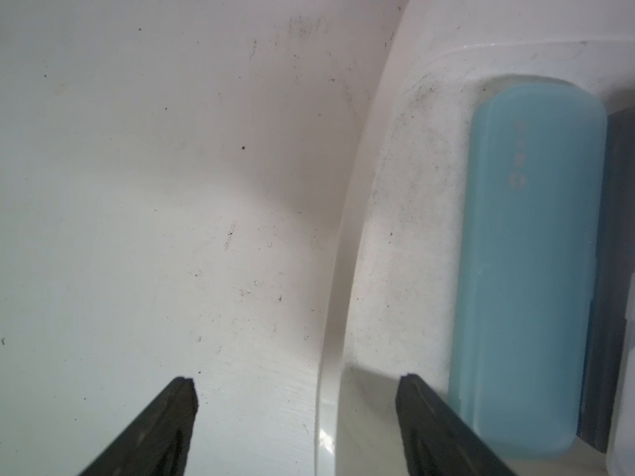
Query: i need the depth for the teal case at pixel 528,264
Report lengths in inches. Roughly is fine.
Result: The camera is 7 in from the teal case at pixel 528,264.
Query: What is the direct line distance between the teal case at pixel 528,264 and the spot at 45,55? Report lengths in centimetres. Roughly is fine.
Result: It comes to 34 cm.
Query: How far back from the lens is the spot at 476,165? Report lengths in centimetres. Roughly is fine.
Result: 19 cm.
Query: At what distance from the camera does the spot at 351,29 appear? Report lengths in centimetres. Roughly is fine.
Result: It's roughly 19 cm from the lens.
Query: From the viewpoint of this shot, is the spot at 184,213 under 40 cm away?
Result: Yes
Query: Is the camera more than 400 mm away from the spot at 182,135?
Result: No
